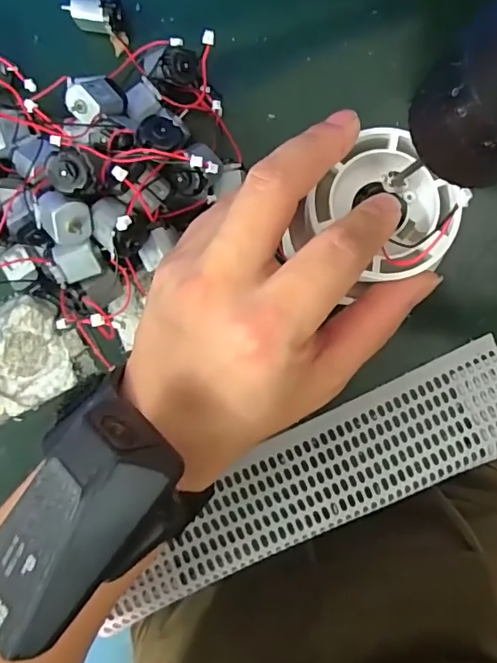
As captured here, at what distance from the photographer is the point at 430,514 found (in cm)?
37.8

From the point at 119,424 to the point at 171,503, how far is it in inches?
1.41

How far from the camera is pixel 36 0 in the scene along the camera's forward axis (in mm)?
264

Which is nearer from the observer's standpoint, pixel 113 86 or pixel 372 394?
pixel 113 86

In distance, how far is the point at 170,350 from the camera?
184 millimetres

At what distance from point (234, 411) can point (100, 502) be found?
0.150ft

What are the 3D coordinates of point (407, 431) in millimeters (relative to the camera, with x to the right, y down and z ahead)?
(79, 48, 265)

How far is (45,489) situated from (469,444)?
193mm

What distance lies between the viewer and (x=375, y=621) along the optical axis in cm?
31.9

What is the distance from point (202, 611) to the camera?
0.395 metres

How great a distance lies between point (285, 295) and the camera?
15.6 cm

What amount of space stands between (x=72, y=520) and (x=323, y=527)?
0.484ft

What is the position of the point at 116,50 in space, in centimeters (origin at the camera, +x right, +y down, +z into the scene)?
(-6.8, -14.4, 26.4)

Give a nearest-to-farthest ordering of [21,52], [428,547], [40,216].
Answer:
[40,216] < [21,52] < [428,547]

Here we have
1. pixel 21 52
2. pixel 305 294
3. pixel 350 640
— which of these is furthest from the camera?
pixel 350 640

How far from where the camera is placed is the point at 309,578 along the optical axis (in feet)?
1.137

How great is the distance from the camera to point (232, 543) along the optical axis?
0.269 meters

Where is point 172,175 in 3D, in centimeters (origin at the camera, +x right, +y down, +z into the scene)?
(-3.3, -6.9, 23.3)

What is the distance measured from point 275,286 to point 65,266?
0.117m

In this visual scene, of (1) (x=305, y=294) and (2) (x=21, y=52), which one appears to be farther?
(2) (x=21, y=52)

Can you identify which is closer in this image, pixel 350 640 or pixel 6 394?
pixel 6 394

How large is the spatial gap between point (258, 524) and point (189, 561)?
1.41 inches

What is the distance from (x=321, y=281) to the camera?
0.155 meters
